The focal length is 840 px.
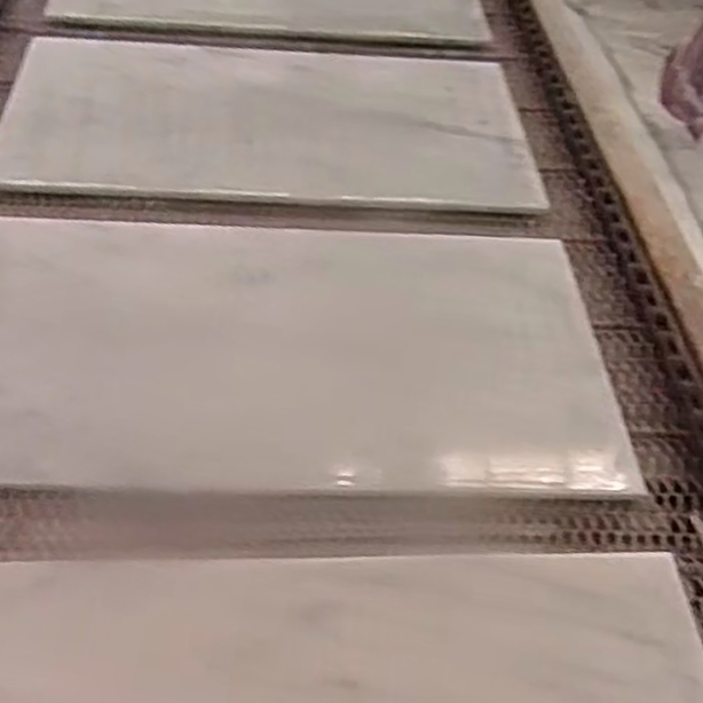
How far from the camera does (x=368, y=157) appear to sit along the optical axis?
918 mm

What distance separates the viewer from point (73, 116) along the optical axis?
899 mm

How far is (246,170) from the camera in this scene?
0.885 metres

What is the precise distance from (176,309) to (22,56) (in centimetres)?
45.4

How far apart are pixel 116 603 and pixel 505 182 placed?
23.67 inches

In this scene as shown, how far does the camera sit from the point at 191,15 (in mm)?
1112

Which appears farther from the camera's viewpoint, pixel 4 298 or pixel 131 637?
pixel 4 298

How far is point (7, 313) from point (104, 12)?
1.813 feet

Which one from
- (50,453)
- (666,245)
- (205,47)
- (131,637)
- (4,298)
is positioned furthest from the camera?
(205,47)

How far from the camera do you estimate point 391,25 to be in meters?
1.150

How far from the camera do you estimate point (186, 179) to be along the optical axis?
869 millimetres

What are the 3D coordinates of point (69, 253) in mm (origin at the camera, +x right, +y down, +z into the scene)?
(-262, -91, 761)

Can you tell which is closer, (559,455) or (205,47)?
(559,455)

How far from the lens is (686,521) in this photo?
693 mm

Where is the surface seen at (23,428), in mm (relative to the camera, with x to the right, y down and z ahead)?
(-263, 62, 655)

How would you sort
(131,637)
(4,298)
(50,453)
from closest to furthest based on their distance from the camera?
1. (131,637)
2. (50,453)
3. (4,298)

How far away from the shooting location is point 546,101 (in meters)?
1.052

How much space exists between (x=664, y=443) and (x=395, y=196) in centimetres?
36.3

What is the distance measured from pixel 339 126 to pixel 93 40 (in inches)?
13.45

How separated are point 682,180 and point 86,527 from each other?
202.5cm

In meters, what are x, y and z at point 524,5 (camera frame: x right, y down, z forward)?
(0.246, -0.494, 1.208)

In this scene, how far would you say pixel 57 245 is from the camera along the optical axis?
0.764 m

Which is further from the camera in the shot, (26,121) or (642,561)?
(26,121)
